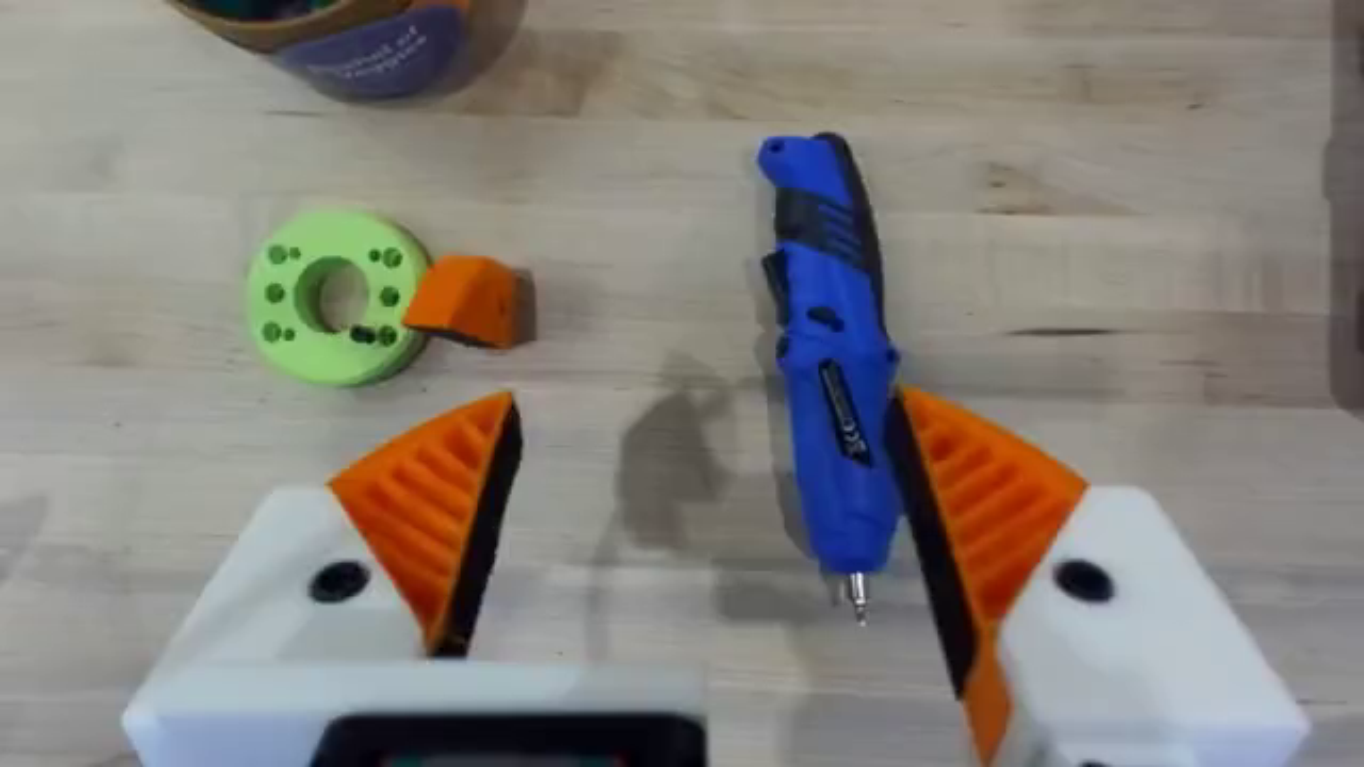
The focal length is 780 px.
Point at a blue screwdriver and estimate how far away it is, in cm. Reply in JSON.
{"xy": [821, 269], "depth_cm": 35.3}
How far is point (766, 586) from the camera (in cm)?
38.2
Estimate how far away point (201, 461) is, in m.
0.399
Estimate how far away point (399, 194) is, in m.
0.403
